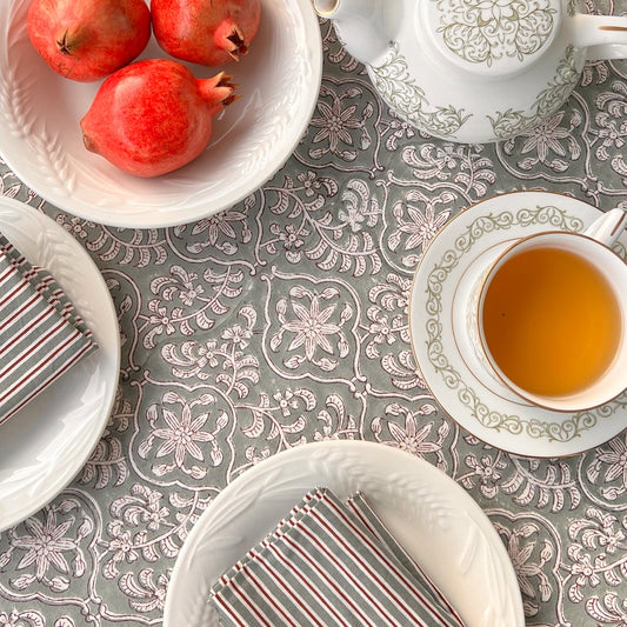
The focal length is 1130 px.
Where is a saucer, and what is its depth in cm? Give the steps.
Position in the image: (459, 364)
Edge pixels: (473, 206), (520, 453)
Size in pixels = sqrt((520 - 473)^2 + (453 - 206)^2) = 251 px
Actual size: about 14.3 cm
Distance = focal length * actual size / size in pixels = 1130 * 14.3 / 251 = 64.4 cm
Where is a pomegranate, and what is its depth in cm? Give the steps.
Position in the image: (154, 115)
Edge pixels: (84, 140), (234, 87)
Size in pixels = sqrt((234 - 84)^2 + (140 - 87)^2) = 159 px
Actual size: about 8.7 cm
Distance = focal length * actual size / size in pixels = 1130 * 8.7 / 159 = 61.8 cm
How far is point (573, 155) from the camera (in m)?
0.677
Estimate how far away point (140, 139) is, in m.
0.611
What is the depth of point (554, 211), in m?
0.642
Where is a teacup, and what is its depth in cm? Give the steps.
Position in the image: (553, 318)
Edge pixels: (537, 405), (567, 233)
Size in pixels = sqrt((567 - 537)^2 + (405 - 233)^2) = 175 px
Actual size: about 9.7 cm
Distance = focal length * actual size / size in pixels = 1130 * 9.7 / 175 = 62.6 cm
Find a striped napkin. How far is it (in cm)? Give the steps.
Position in the image: (331, 573)
Edge pixels: (225, 573), (432, 582)
Size in pixels = sqrt((432 - 225)^2 + (582 - 573)^2) = 207 px
Actual size: about 11.3 cm
Distance = focal length * actual size / size in pixels = 1130 * 11.3 / 207 = 61.7 cm
